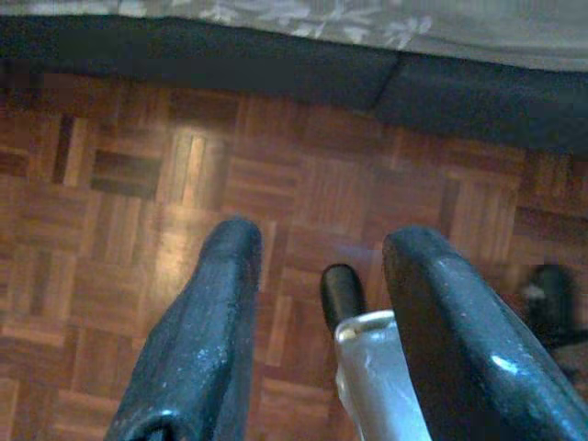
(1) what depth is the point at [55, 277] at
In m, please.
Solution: 0.677 m
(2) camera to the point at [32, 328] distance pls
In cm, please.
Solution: 67.7 cm
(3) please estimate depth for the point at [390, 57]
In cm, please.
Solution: 43.6 cm
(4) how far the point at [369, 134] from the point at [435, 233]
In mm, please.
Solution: 607 mm
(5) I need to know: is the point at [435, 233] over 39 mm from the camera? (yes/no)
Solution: yes
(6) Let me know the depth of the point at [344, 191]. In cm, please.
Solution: 66.6 cm
